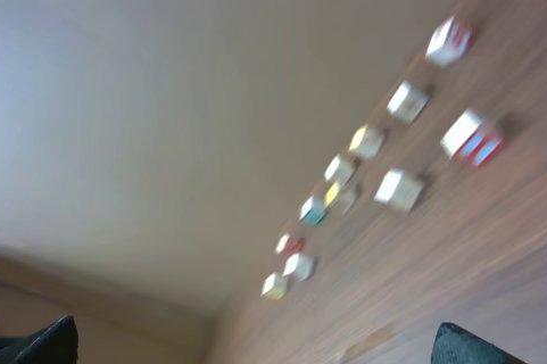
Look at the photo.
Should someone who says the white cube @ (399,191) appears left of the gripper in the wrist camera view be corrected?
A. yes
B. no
A
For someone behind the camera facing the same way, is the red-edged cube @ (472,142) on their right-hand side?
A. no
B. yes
B
